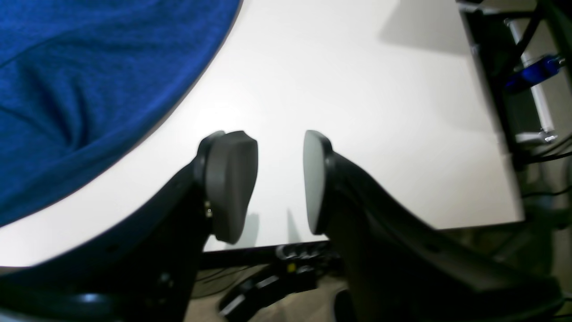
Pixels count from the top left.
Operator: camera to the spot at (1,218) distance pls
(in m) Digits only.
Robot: 0.161
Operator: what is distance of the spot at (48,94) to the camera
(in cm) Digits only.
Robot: 18.1
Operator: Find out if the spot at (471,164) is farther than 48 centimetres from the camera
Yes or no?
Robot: no
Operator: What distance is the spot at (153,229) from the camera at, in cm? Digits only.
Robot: 6.1
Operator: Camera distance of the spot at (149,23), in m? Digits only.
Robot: 0.210
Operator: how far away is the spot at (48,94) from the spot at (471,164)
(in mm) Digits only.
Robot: 386
